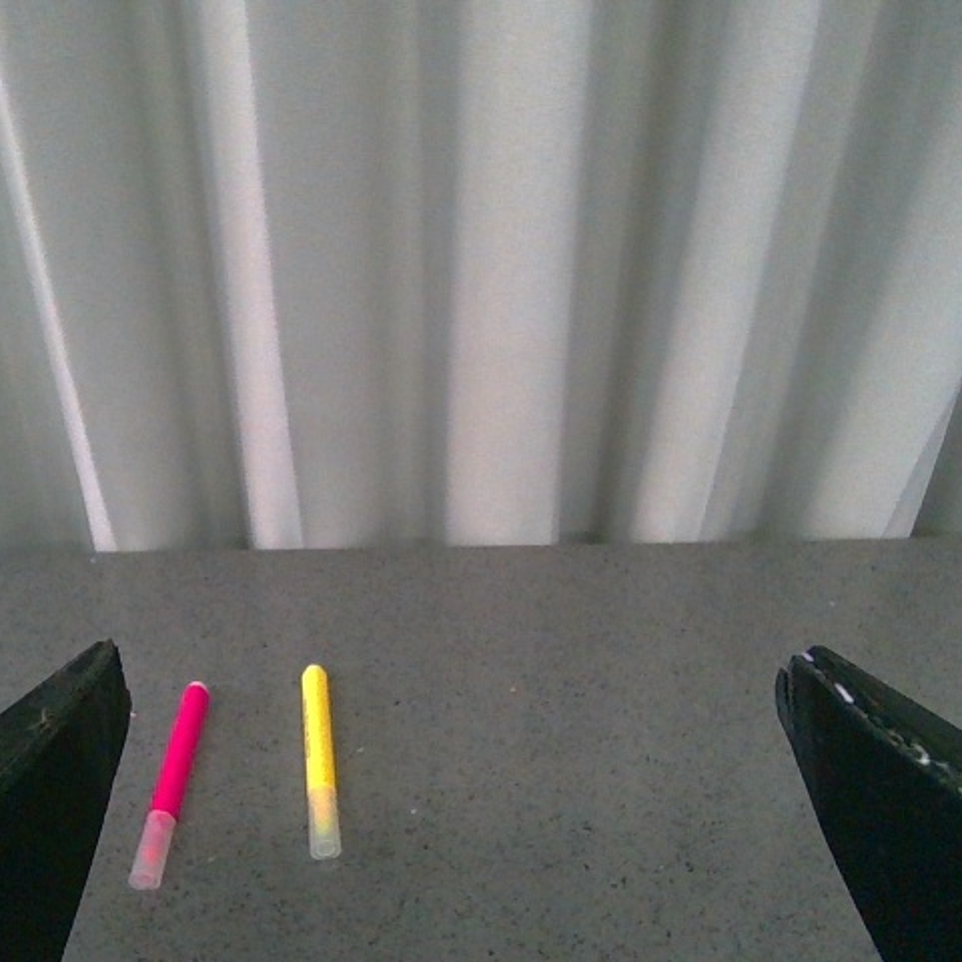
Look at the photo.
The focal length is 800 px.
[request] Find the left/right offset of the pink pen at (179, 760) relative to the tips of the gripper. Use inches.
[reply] 4.7 inches to the left.
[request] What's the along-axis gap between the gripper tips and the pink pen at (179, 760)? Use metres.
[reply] 0.234 metres.
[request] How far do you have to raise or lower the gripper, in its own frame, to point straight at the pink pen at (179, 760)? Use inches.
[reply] 11.2 inches down.
